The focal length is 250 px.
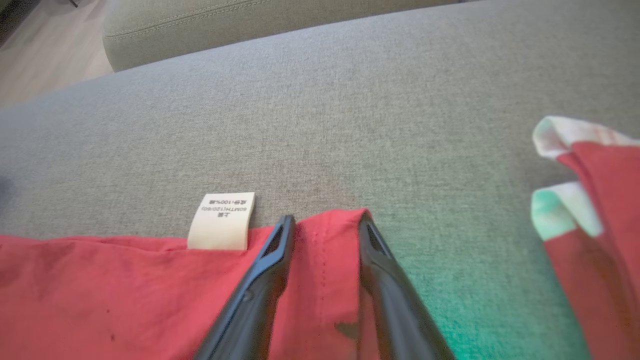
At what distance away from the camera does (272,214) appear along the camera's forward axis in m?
0.12

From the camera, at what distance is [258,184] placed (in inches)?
5.28

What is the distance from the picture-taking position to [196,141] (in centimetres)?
15.9

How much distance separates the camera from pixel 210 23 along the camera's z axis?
0.33 metres

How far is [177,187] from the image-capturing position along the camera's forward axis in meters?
0.14

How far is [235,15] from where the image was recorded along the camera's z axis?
32.3 centimetres

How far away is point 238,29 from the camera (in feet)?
1.09

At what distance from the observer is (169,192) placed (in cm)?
14.3
